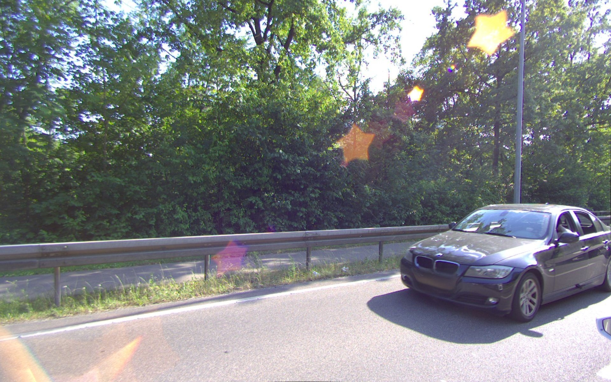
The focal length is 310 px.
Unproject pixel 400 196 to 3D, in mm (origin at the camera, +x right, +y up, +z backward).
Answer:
(3746, -119, -12645)

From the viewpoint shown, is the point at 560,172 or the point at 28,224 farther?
the point at 560,172

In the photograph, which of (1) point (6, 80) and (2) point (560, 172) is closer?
(1) point (6, 80)

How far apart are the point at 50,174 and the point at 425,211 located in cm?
1256

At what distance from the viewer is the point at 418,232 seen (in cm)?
777

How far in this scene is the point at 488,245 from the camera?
5677 millimetres

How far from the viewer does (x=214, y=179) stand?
8672 millimetres

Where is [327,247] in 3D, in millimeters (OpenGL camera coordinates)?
(576, -1519, -9086)

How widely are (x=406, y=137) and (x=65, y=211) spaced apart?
11064 mm

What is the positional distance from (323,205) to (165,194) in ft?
16.8

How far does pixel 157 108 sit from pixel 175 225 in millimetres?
4630

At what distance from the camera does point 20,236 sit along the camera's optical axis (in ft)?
21.8

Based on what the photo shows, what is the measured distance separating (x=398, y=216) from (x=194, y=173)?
26.2ft

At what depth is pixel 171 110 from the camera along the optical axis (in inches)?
437

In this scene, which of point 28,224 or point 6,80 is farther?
point 28,224

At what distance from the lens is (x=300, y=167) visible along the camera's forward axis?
9387 mm

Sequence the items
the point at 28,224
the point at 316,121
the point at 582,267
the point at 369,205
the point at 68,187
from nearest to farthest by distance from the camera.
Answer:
the point at 582,267 → the point at 28,224 → the point at 68,187 → the point at 316,121 → the point at 369,205

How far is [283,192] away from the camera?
32.6ft

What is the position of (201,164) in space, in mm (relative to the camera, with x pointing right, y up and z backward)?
(-2852, 737, -8393)

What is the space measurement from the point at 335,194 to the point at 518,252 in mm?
6681

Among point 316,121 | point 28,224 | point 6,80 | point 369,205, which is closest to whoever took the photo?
point 6,80

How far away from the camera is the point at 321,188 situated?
1171 cm

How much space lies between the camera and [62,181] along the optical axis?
7852mm
